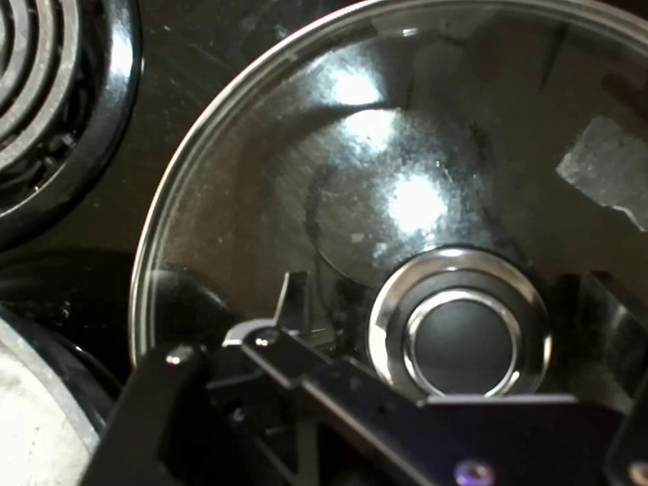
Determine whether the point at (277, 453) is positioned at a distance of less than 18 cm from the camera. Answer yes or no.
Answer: Yes
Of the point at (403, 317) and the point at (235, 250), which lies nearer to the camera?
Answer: The point at (403, 317)
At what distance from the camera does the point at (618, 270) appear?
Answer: About 18.4 cm
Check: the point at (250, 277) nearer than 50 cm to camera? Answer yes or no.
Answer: Yes
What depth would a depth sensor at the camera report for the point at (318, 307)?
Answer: About 20.6 cm
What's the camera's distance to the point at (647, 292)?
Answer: About 18.1 cm
